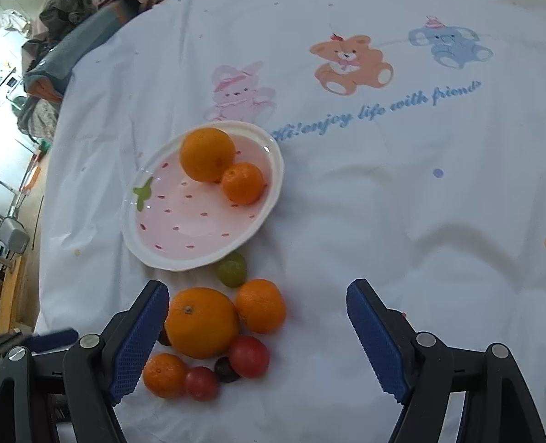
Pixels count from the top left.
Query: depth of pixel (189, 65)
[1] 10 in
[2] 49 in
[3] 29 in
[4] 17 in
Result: 4
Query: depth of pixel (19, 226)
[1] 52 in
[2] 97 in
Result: 1
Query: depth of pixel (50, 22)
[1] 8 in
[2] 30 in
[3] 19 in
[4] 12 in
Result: 3
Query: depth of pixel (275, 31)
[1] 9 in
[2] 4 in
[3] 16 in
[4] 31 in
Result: 3
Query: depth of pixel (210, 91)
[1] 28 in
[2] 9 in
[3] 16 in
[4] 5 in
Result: 3
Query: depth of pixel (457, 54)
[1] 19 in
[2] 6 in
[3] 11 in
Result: 3
